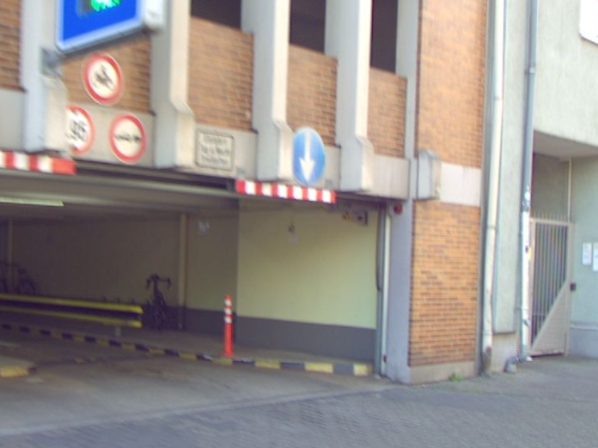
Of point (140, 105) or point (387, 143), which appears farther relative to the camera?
point (387, 143)

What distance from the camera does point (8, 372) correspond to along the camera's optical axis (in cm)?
883

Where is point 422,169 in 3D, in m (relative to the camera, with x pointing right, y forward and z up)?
(1.40, 10.39, 0.60)

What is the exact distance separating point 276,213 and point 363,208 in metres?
1.64

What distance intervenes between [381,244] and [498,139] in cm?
203

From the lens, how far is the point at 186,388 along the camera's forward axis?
8.46 meters

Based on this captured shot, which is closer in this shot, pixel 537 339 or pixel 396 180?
pixel 396 180

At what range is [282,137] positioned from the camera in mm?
8325

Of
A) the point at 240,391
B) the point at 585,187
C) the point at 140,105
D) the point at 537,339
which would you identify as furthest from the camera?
the point at 585,187

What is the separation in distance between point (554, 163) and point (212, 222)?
19.0 feet

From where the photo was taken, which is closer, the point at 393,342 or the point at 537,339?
the point at 393,342

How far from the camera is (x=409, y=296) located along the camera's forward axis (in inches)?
411

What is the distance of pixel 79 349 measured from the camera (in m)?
11.2

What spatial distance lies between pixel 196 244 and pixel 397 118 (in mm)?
5749

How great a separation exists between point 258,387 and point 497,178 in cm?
450

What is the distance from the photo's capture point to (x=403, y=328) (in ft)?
34.3

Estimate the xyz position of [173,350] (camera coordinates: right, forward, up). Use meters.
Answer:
(-1.72, 11.57, -1.68)

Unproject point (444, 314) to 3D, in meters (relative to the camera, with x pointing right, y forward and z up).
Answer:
(1.75, 10.78, -1.07)

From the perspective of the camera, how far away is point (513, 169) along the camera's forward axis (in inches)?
461

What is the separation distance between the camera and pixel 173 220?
51.0 ft

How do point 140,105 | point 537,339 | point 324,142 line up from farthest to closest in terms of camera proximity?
point 537,339 → point 324,142 → point 140,105

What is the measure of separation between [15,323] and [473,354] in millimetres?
7964

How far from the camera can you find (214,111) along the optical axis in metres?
8.20
